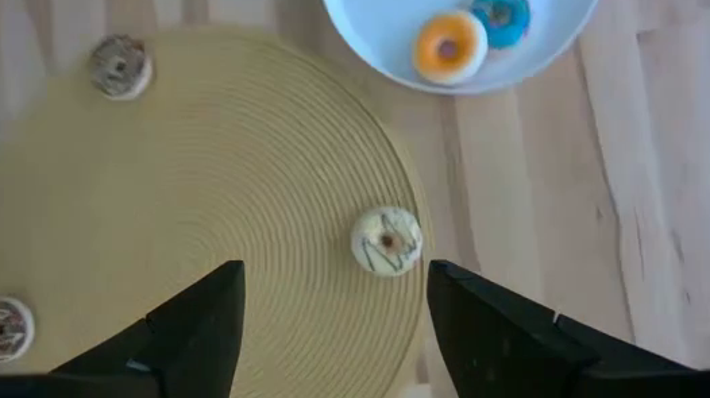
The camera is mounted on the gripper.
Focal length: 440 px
The breadth of the sprinkled donut at (451, 47) is about 4.7 centimetres.
The camera sees the white plate at a depth of 32.8 centimetres.
The estimated depth of the sprinkled donut at (451, 47) from the camera is 29.8 centimetres.
